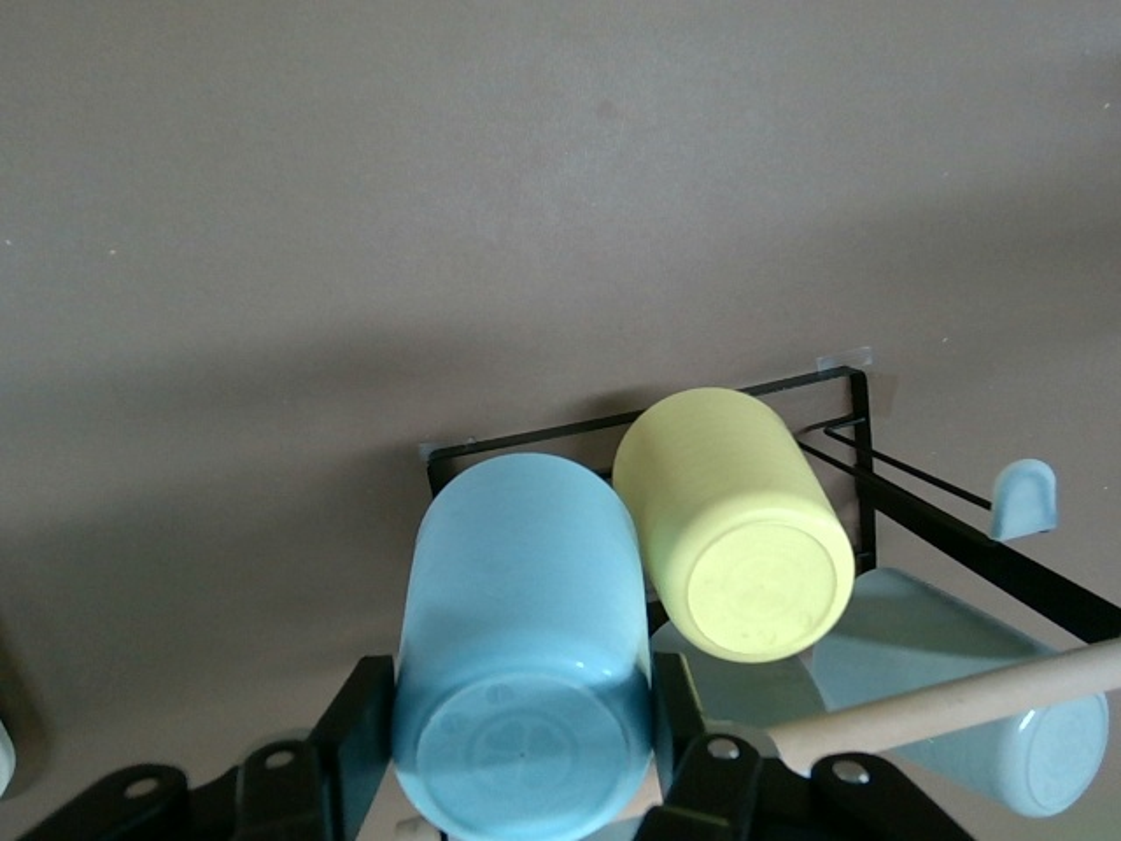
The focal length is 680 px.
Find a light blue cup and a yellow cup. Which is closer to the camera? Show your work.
Light blue cup: at (522, 657), depth ≈ 13.7 cm
Yellow cup: at (740, 528), depth ≈ 19.4 cm
Compare the depths: 13.7 < 19.4
Closer: light blue cup
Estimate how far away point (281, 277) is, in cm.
30.8
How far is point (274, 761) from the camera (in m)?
0.111
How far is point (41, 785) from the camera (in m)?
0.349
